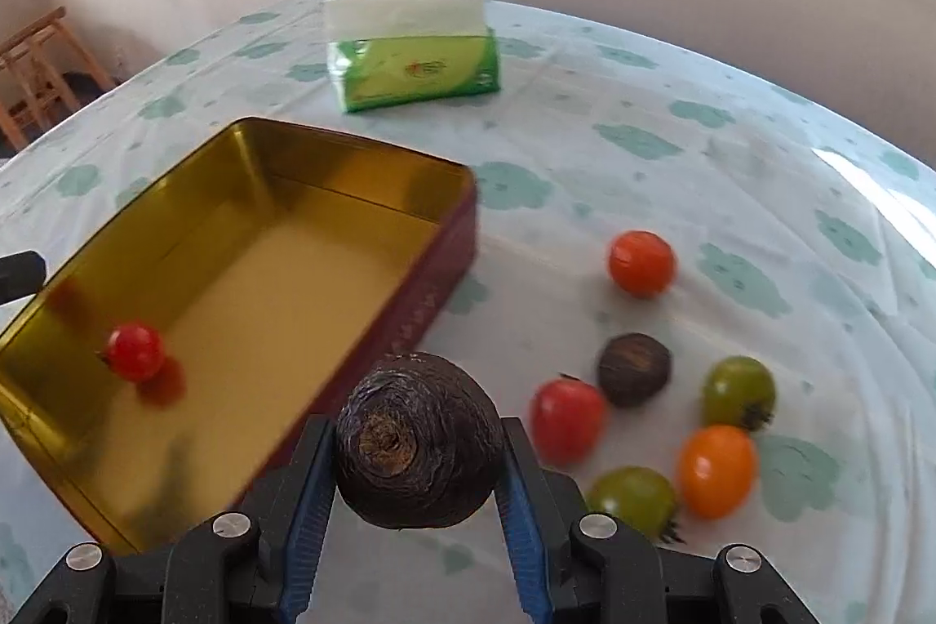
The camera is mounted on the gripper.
- With y growing downward, would a filter keeping objects whose y is smaller than the y of the tissue pack keep the orange tomato at (717, 471)?
- no
- If the arm must stay on the far side of the tissue pack from the orange tomato at (717, 471), which side of the tissue pack should it be on, left or right?
- left
- Someone ordered these by distance from the lens, farthest first: the green tomato at (633, 500), then the dark wrinkled fruit at (419, 441). Is that correct or wrong?
- correct
- To move the view from the tissue pack over to the green tomato at (633, 500), should the camera pan right or left?
- right
- Would the tissue pack need a longer hook than the orange tomato at (717, 471) to pull it in to the camera?
- yes
- From the point of view of a person staring straight into this camera, is the orange tomato at (717, 471) toward their right or left?
- left
